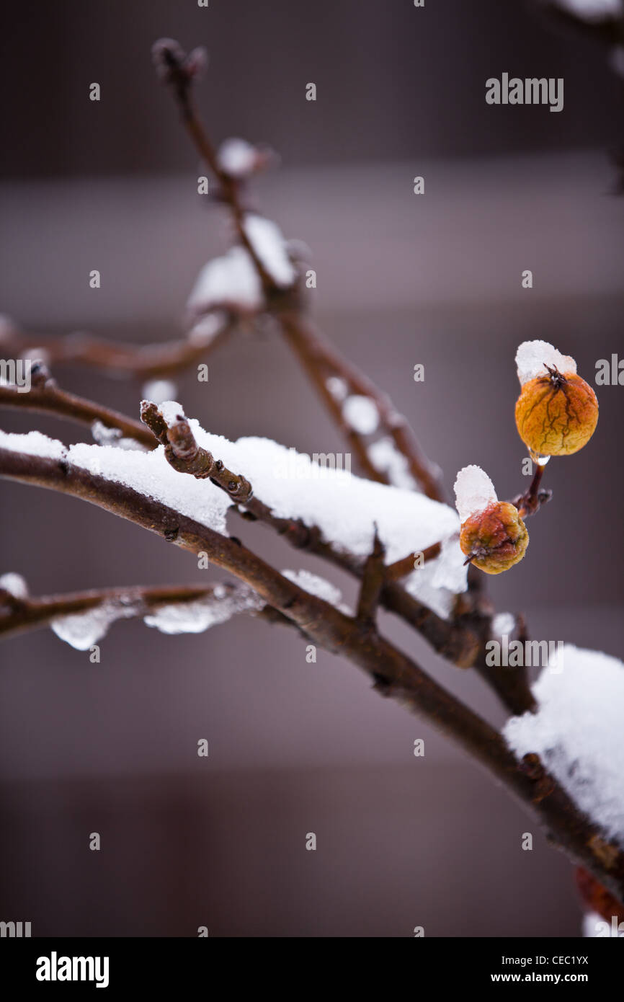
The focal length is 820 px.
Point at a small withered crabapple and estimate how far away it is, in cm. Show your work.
Pixel: (553, 402)
Edge pixels: (536, 341), (567, 455)
Span in the image = √((567 − 536)² + (455 − 341)²) = 118 px
True span ≈ 1.7 cm
Depth = focal length × true span / span in the image = 820 × 1.7 / 118 = 11.8 cm
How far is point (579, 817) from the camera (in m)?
0.16
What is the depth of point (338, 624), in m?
0.15
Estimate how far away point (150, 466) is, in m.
0.13
